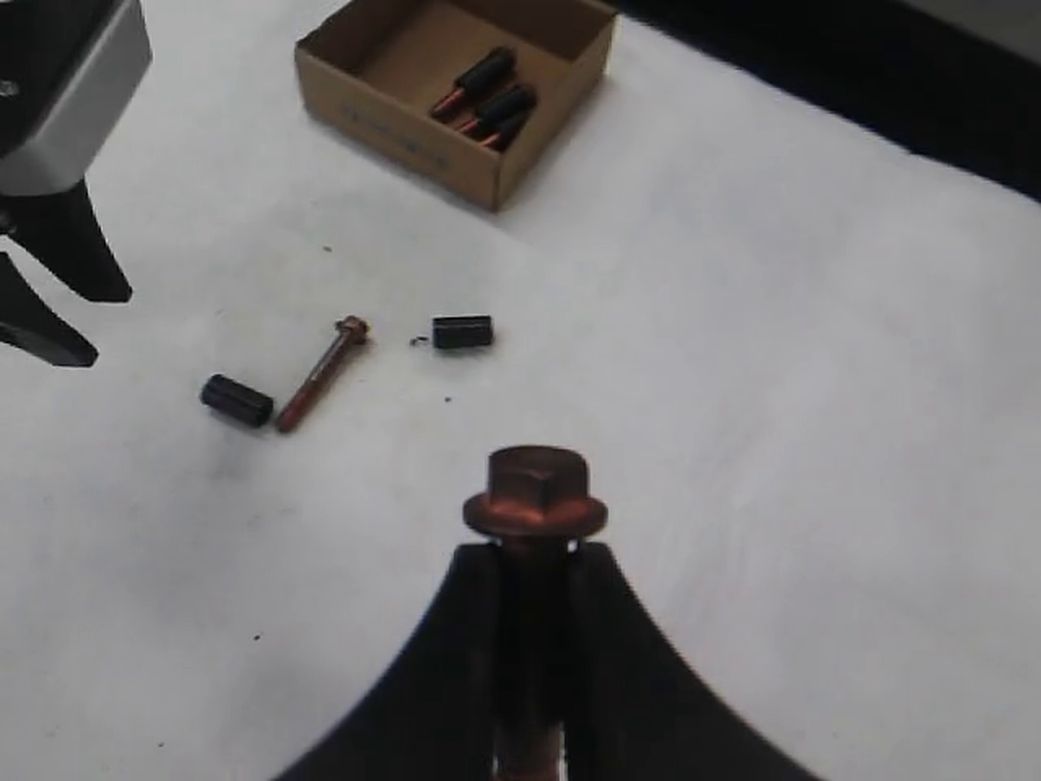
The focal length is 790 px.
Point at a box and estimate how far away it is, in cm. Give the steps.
Position in the image: (391, 139)
Edge pixels: (304, 105), (581, 105)
Size in pixels = 581 - 304 = 277 px
Real size ≈ 19.0 cm
Distance from the camera = focal length · real size / size in pixels = 790 · 19.0 / 277 = 54.2 cm
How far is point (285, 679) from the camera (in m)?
0.388
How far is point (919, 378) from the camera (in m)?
0.498
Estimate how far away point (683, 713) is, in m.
0.069
